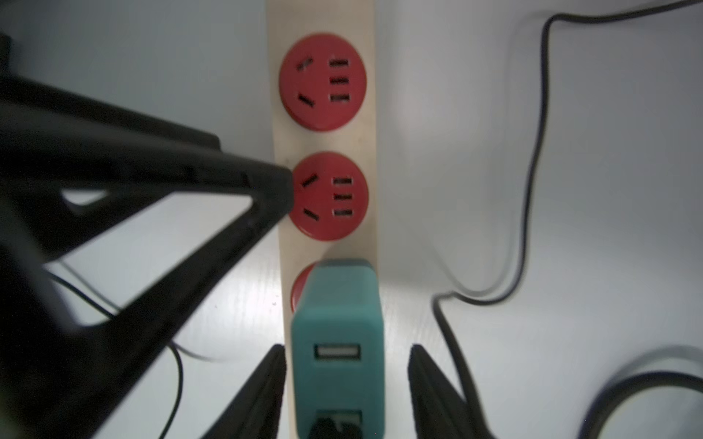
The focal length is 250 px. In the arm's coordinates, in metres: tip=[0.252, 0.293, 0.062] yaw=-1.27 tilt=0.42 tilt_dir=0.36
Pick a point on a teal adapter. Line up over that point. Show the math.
Teal adapter: pixel (338, 317)
Going straight down, the gripper lands at: (347, 356)
Offset right in the picture ≈ -0.001 m
Offset up in the picture ≈ 0.026 m
Picture right, in the arm's axes = (cos(yaw), sin(yaw)) = (cos(-1.27), sin(-1.27)) = (0.296, -0.955)
Picture up, in the arm's axes = (-sin(yaw), cos(yaw)) = (0.955, 0.296)
Move = offset right × picture right + offset up × picture up = -0.001 × (0.296, -0.955) + 0.026 × (0.955, 0.296) = (0.025, 0.009) m
Goal = tip + move = (0.252, 0.293) + (0.025, 0.009) = (0.277, 0.302) m
Distance to move = √(0.025² + 0.009²) = 0.027 m
Lined up already (within 0.02 m)? 0.027 ≥ 0.02, so no
